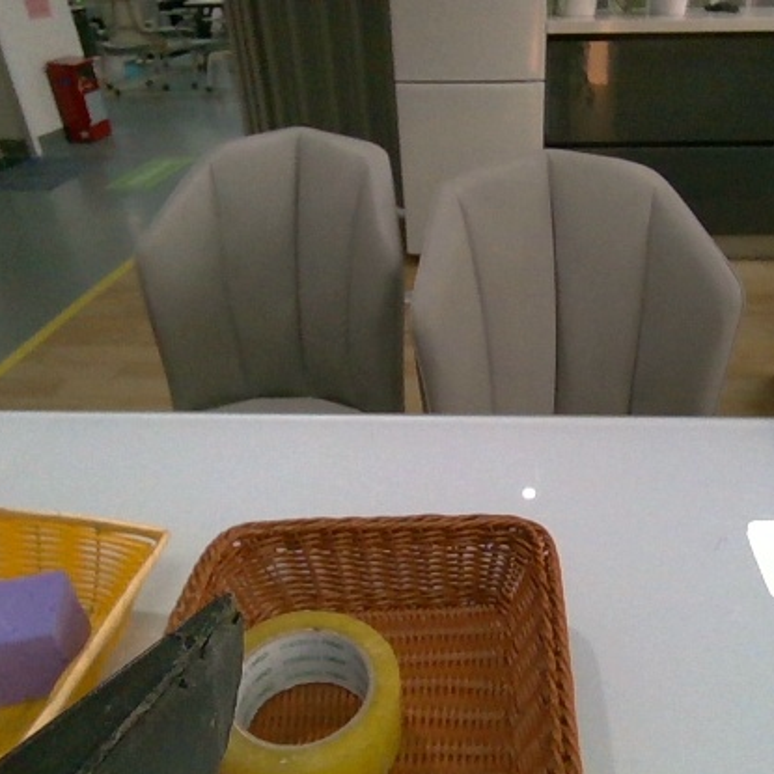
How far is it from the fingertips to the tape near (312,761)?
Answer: 33.8 centimetres in a straight line.
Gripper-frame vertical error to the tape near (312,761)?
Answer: You'd move 26.6 centimetres down.
